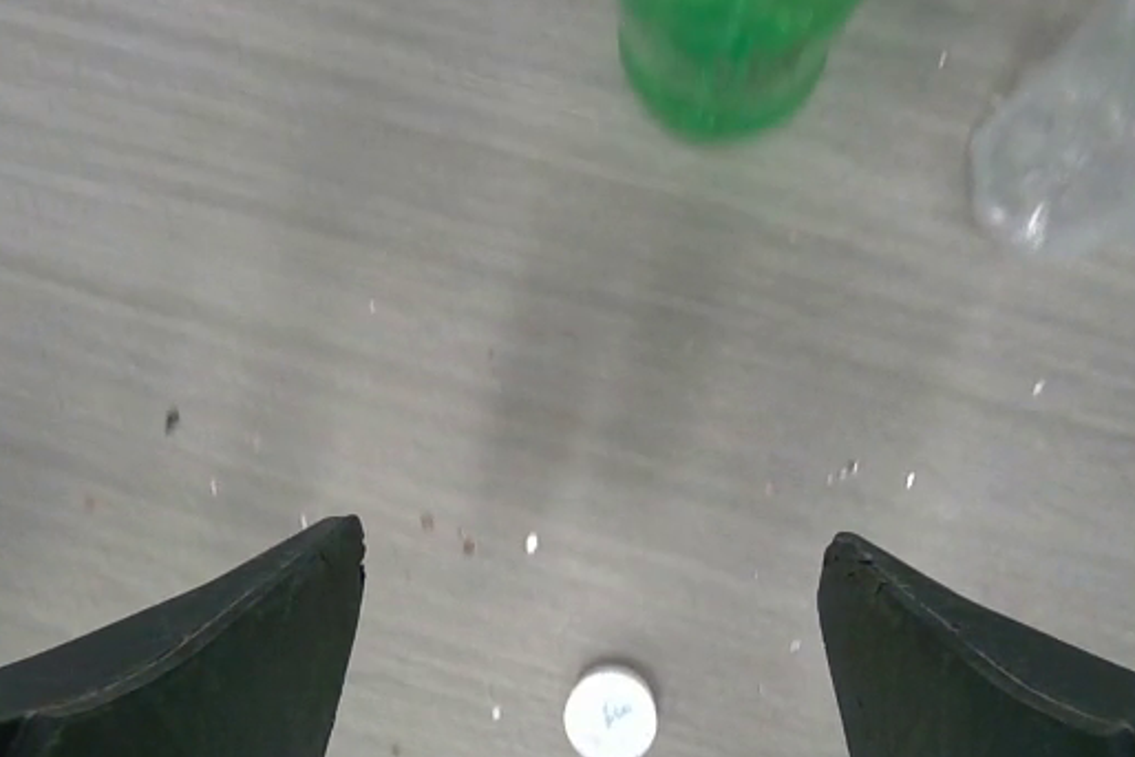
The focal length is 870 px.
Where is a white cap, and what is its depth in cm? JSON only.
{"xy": [610, 711], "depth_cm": 28.9}
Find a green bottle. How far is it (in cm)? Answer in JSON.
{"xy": [734, 3], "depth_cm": 17.0}
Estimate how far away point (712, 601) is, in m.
0.292
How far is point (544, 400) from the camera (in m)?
0.289
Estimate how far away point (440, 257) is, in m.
0.287
